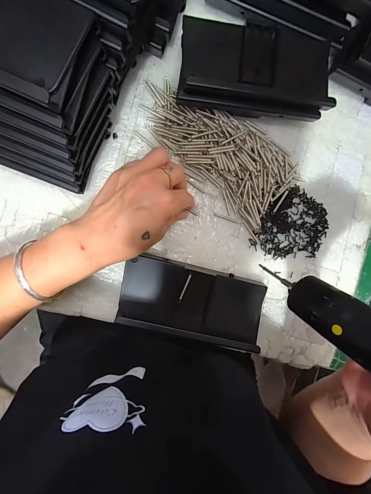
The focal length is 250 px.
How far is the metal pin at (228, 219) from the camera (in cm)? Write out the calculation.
Opposite edges: (212, 213), (241, 223)
True span ≈ 3.7 cm
Span in pixels = √((241 - 212)² + (223 - 213)²) = 31 px
Depth = focal length × true span / span in pixels = 250 × 3.7 / 31 = 29.8 cm
